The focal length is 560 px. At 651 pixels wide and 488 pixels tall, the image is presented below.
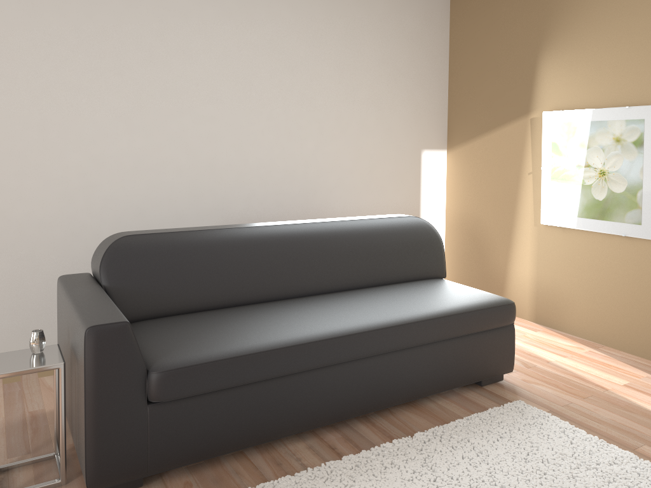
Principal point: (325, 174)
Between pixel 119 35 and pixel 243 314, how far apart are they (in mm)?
1949

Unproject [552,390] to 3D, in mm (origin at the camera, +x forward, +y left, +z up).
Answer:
(2992, -1212, -1154)

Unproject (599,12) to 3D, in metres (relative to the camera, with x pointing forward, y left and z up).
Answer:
(3.69, -1.81, 1.07)

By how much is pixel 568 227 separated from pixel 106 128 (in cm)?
314

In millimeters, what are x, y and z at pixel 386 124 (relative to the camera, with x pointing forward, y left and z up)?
(4576, -496, 414)

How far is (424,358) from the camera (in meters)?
2.75

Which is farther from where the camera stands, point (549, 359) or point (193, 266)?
point (549, 359)

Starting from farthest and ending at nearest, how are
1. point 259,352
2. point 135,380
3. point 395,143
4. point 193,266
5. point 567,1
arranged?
1. point 395,143
2. point 567,1
3. point 193,266
4. point 259,352
5. point 135,380

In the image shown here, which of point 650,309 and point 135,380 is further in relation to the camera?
point 650,309

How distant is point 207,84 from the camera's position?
3786 mm

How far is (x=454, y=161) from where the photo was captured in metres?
4.85

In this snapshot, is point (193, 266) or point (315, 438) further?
point (193, 266)

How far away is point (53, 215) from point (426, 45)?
124 inches

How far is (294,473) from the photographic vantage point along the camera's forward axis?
7.21 ft

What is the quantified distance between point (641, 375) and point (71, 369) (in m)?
3.00

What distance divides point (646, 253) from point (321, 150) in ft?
7.45

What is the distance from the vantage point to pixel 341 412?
2.51m

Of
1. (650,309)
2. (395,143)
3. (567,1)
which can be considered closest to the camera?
(650,309)

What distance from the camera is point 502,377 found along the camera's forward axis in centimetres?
308

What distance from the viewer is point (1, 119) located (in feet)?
10.4

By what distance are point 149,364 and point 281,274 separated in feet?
3.26

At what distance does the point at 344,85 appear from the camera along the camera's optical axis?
435 cm

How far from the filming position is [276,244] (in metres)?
3.05
